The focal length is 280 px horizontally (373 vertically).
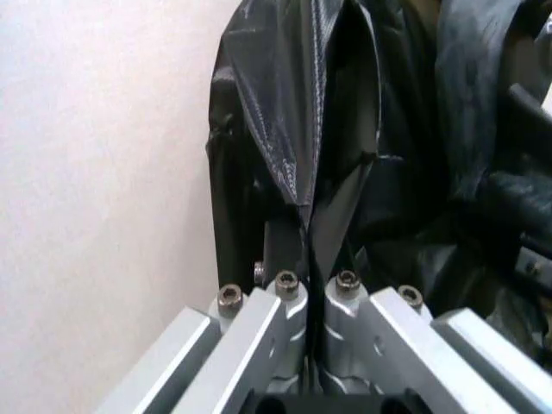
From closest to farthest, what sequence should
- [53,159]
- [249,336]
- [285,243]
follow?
1. [249,336]
2. [285,243]
3. [53,159]

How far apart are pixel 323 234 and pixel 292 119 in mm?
39

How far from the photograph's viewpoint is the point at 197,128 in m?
0.291

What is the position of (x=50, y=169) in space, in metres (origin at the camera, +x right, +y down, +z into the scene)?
(-0.206, -0.028, 0.255)

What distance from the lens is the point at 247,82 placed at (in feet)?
0.419

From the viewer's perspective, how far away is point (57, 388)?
0.295m

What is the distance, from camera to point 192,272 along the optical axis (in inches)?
12.76

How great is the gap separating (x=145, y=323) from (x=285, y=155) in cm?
27.7

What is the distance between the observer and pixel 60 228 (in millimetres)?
265

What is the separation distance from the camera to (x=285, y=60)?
0.402ft

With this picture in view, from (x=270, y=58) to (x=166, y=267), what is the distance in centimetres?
24.3

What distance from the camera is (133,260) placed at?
29.8 centimetres

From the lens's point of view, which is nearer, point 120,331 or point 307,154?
point 307,154

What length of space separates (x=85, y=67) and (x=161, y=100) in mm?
67

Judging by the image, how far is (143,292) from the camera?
0.310 metres

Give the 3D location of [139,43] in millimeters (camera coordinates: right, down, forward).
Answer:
(-126, -116, 258)

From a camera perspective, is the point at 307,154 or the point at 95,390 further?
the point at 95,390

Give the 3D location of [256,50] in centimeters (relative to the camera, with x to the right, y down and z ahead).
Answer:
(-0.8, -5.5, 12.9)

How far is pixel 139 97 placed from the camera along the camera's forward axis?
269mm

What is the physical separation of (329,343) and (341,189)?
4.9 centimetres

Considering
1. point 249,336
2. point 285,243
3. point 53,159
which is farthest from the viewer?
point 53,159

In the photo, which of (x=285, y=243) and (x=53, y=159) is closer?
(x=285, y=243)

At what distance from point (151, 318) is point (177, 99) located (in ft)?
0.612
